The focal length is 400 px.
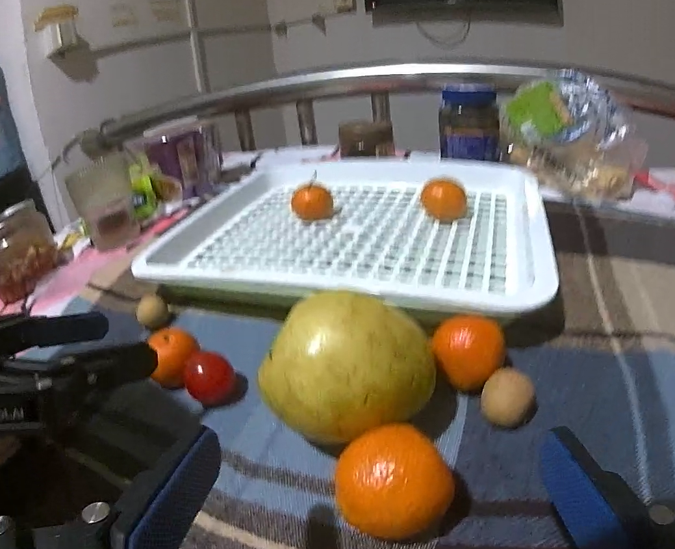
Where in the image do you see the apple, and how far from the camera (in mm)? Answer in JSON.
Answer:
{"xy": [346, 366], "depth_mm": 140}

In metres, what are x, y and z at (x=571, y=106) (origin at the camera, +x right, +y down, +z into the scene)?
(0.255, -0.197, 0.365)

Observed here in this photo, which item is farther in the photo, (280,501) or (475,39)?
(475,39)

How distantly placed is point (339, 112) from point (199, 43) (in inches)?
28.43

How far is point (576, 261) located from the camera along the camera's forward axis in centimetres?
27.9

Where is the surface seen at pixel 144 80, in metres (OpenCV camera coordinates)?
(-0.631, -0.634, 1.078)

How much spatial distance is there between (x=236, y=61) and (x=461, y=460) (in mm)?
1715

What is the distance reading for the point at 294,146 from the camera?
1907 mm

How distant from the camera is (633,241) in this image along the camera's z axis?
11.59 inches

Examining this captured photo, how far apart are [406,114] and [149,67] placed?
104.5 centimetres

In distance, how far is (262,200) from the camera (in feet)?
1.498

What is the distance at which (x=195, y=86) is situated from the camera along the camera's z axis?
4.247 feet

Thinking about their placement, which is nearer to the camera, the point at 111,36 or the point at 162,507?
the point at 162,507

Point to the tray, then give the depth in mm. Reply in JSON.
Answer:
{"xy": [539, 246], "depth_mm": 239}

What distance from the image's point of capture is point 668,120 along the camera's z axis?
112.1 cm

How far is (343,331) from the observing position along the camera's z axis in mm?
146

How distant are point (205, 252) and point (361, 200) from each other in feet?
0.535

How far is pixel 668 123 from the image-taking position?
1127 mm

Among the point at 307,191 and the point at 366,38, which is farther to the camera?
the point at 366,38
